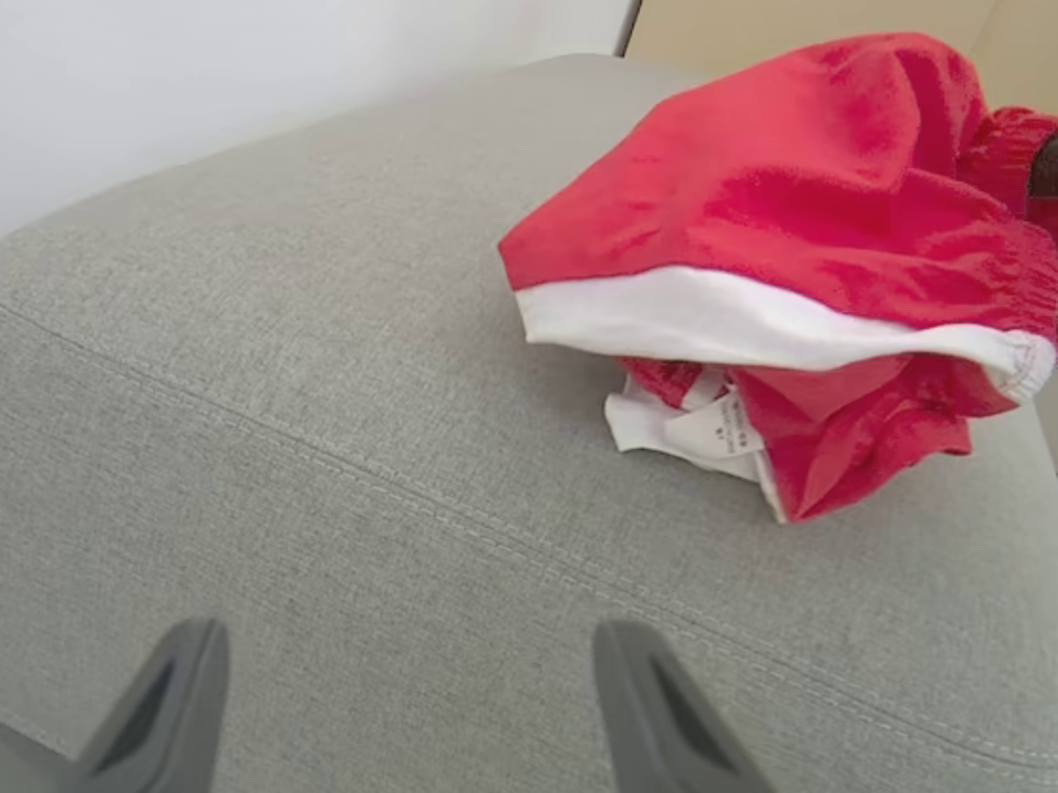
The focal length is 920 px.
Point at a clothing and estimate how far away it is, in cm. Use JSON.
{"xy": [788, 220], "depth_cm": 28.9}
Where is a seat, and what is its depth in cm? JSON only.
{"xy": [354, 489], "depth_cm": 32.5}
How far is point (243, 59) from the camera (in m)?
0.636
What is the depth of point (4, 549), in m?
0.375
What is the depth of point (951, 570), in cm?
32.3
